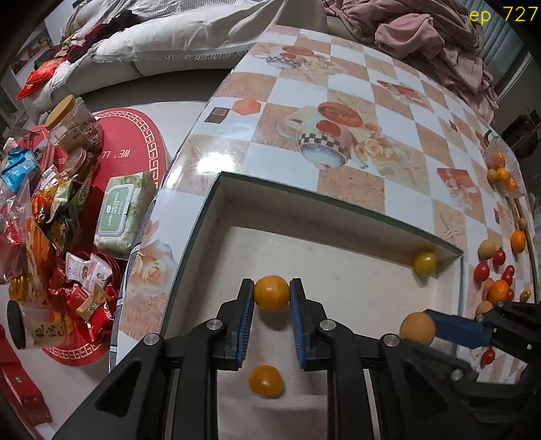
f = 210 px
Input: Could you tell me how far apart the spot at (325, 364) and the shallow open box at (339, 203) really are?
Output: Just about 9.6 centimeters.
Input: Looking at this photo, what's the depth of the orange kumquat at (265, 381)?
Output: It's about 10.1 centimeters away.
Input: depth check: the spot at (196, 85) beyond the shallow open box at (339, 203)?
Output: Yes.
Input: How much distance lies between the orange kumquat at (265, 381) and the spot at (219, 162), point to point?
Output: roughly 16.9 centimeters
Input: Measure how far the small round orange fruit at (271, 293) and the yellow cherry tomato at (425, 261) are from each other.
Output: That's roughly 12.7 centimeters.
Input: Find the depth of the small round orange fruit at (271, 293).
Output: Roughly 11.4 centimeters from the viewpoint.
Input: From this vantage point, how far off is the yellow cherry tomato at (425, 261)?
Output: 13.5 centimeters from the camera.
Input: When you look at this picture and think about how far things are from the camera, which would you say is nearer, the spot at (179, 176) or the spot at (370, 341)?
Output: the spot at (370, 341)
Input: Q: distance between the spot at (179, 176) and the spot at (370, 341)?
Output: Somewhere around 17.9 centimeters.
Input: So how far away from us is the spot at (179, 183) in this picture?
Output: About 16.2 centimeters.
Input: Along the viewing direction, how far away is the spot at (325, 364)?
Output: Its depth is about 6.6 centimeters.
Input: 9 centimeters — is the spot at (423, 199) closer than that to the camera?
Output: No.
